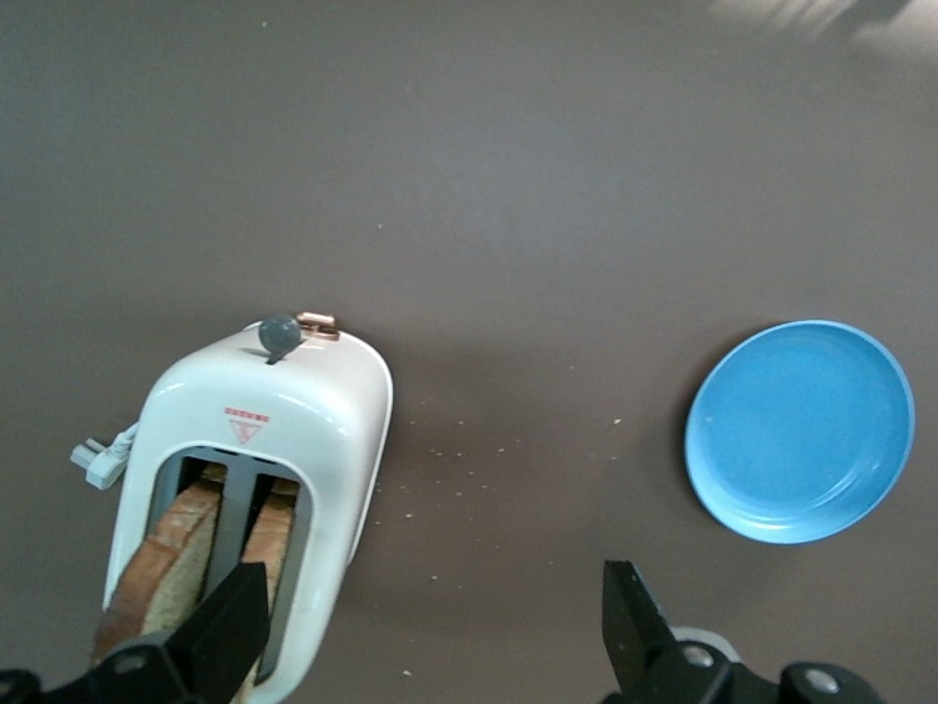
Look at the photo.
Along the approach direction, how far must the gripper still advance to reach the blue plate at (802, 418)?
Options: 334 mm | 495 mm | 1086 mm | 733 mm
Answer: 334 mm
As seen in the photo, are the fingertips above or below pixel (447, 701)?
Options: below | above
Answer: above
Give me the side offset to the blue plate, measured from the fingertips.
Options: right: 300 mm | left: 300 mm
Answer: right: 300 mm
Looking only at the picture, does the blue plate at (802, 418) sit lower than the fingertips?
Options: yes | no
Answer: no
